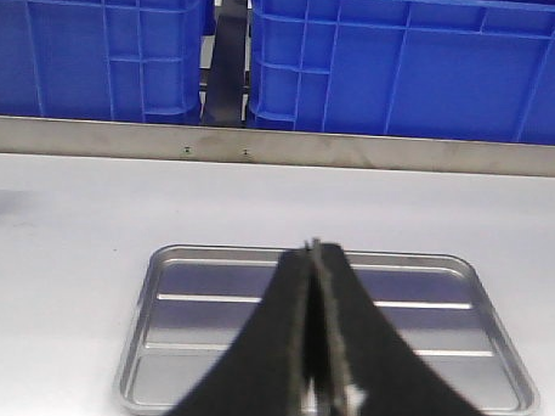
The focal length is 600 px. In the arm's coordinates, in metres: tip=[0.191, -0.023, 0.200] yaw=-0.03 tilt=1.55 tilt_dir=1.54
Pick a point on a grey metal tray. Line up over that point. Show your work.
Grey metal tray: at (220, 331)
Going straight down, the gripper lands: below the image
Error right in the image ≈ -0.048 m
Error up in the image ≈ 0.206 m
Image right, in the arm's axes = (cos(yaw), sin(yaw)) = (cos(-0.03), sin(-0.03)) = (1.000, -0.030)
Image up, in the arm's axes = (-sin(yaw), cos(yaw)) = (0.030, 1.000)
Move = error right × image right + error up × image up = -0.048 × (1.000, -0.030) + 0.206 × (0.030, 1.000) = (-0.042, 0.207) m
Goal = tip + move = (0.191, -0.023) + (-0.042, 0.207) = (0.149, 0.184) m
Distance to move = √((-0.042)² + 0.207²) = 0.211 m
Lined up before moving (within 0.02 m)? 0.211 ≥ 0.02, so no
